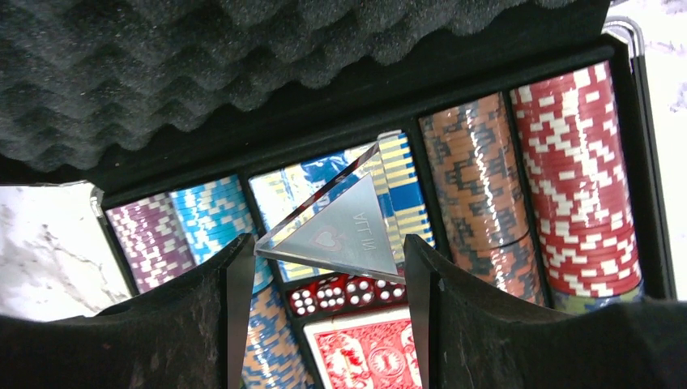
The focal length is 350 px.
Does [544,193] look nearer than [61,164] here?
Yes

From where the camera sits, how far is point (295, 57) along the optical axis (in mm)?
135

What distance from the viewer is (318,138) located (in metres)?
0.173

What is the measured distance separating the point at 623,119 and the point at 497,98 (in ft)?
0.185

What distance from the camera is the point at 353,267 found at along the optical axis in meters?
0.152

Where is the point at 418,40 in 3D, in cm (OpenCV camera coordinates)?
(3.0, -6.5, 14.6)

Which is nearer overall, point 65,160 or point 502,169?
point 502,169

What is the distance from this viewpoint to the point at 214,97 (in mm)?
157

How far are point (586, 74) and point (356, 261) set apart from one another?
0.398 ft

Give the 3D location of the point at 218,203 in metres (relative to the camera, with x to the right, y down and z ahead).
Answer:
(-0.068, 0.004, 0.189)

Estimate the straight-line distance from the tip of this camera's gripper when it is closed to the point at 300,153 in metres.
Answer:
0.061

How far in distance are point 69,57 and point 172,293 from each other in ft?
0.244

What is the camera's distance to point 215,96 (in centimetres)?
15.7

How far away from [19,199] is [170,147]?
18.0 cm

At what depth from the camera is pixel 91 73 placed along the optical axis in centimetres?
11.4

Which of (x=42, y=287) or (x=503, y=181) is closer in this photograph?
(x=503, y=181)

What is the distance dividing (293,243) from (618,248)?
0.473 ft

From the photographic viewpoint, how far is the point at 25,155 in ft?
0.537

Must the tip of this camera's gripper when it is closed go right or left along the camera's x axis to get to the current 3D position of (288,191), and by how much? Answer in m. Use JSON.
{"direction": "left", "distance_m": 0.026}

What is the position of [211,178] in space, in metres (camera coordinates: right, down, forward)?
(-0.074, -0.010, 0.192)

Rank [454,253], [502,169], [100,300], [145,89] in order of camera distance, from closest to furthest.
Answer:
[145,89]
[502,169]
[454,253]
[100,300]

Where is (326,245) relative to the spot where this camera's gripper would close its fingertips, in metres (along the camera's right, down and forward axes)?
(-0.003, 0.002, 0.001)

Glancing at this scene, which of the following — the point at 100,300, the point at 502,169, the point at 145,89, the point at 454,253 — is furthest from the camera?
the point at 100,300

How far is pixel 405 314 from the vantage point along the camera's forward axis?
0.204 m

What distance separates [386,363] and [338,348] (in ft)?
0.100

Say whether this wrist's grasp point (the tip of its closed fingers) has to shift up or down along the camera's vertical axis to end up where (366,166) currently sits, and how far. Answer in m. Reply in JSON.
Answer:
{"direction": "up", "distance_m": 0.031}

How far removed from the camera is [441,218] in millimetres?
185
